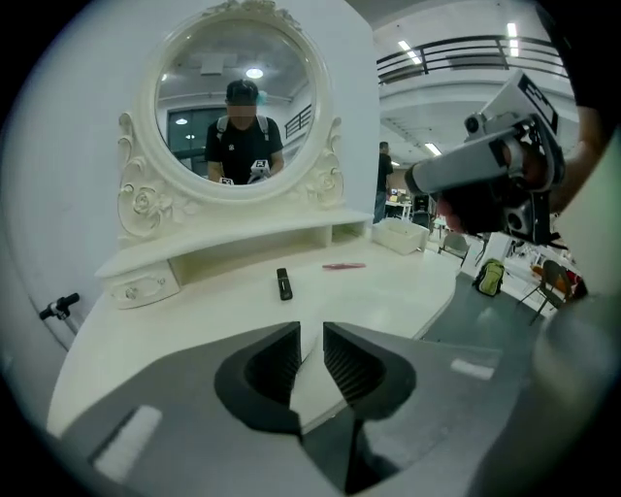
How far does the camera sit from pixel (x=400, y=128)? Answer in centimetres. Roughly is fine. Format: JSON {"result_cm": 257}
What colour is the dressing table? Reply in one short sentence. The dressing table is creamy white.
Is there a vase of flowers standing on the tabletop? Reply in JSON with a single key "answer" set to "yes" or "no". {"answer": "no"}
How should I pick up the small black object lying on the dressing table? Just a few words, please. Grip it gently across its narrow sides.
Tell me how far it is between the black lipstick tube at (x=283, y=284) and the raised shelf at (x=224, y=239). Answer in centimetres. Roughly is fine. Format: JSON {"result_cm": 15}
